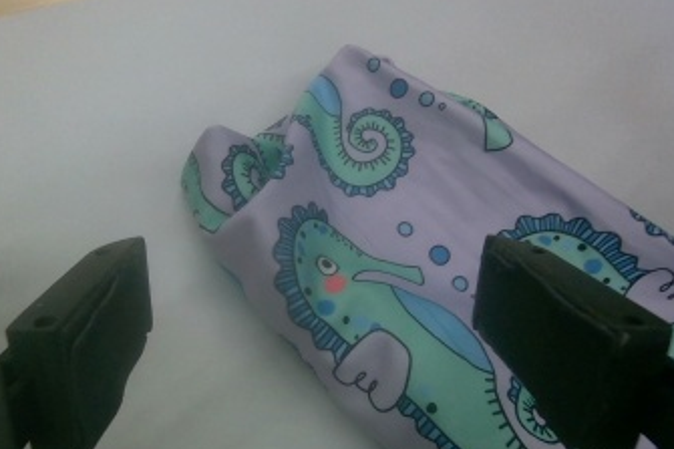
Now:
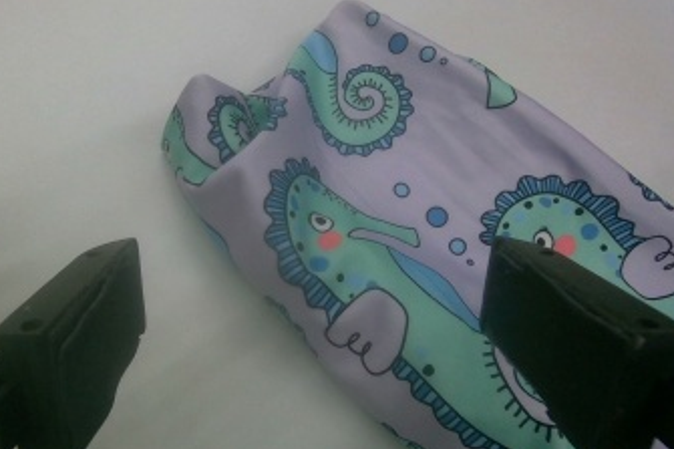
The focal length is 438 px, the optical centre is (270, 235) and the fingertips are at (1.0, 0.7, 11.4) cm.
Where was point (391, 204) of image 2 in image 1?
[395, 243]
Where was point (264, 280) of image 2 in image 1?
[277, 320]
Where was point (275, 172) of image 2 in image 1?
[283, 220]
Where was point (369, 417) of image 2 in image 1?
out of view
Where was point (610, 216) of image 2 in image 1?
[613, 251]
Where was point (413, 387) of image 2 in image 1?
[418, 424]
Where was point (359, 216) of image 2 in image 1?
[364, 258]
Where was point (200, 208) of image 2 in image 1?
[216, 252]
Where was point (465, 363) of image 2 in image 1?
[468, 401]
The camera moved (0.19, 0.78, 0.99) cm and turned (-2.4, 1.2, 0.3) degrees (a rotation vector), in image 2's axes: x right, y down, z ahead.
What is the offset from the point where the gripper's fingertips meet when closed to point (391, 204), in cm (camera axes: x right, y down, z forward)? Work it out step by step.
Match in image 1: (395, 243)
Lens distortion: small
With the camera's turn undone = (395, 243) rotated by (2.4, -1.2, -0.3) degrees = (385, 224)
Shift in y = 224 − 204 = 20 px
Pixels from centre = 224 − 235 = -11 px
Depth = (focal length × move down − pixels from centre × move ahead) ÷ shift = (438 × 0.78 − (-11) × 0.99) ÷ 20 = (341.64 − (-10.89)) ÷ 20 = 352.53 ÷ 20 = 17.6 cm
Right of the camera = (x − centre x) × depth ÷ focal length = (391 − 270) × 17.6 ÷ 438 = 4.9 cm
Down from the camera = (y − centre y) × depth ÷ focal length = (204 − 235) × 17.6 ÷ 438 = -1.2 cm
Offset = (right, down, depth) − fingertips = (4.9, -1.2, 17.6) − (1.0, 0.7, 11.4) = (3.9, -1.9, 6.2) cm
If I closed now, would that point be between the fingertips? no
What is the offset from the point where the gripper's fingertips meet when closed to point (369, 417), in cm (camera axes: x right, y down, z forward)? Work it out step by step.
Match in image 1: out of view, so can't triangulate
Depth ≈ 14.7 cm
Right of the camera = (x − centre x) × depth ÷ focal length = (369 − 270) × 14.7 ÷ 438 = 3.3 cm
Down from the camera = (y − centre y) × depth ÷ focal length = (417 − 235) × 14.7 ÷ 438 = 6.1 cm
Offset = (right, down, depth) − fingertips = (3.3, 6.1, 14.7) − (1.0, 0.7, 11.4) = (2.3, 5.4, 3.3) cm
If I closed now, would that point be between the fingertips? no
